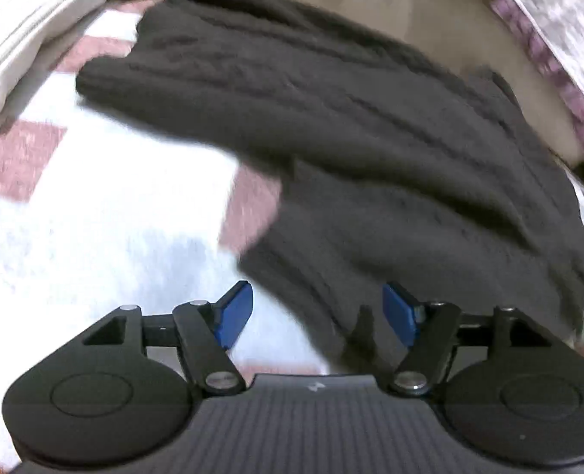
What's the spatial distance between the surface at [140, 440] and the surface at [426, 189]? Roughly is fine.
233 millimeters
For the surface at [346, 160] and the surface at [141, 371], which is farther from the camera?
the surface at [346, 160]
How far does the camera sit from the surface at [361, 382]? Roughly is fine.
66 millimeters
Find the distance between the surface at [141, 371] and the surface at [361, 382]. Roughly is fine.
50 millimeters
Which is nearer in depth, the surface at [153, 395] or the surface at [443, 31]?
the surface at [153, 395]
Kindly provide the distance between the surface at [443, 31] and the surface at [346, 160]. Roughly is fine.
359 millimeters
How far does the surface at [426, 189] lie from the point of view of this shot? Roughly is fine.
225 millimeters
What's the range from the camera to the surface at [140, 440]? Roughly is fine.
46 millimeters
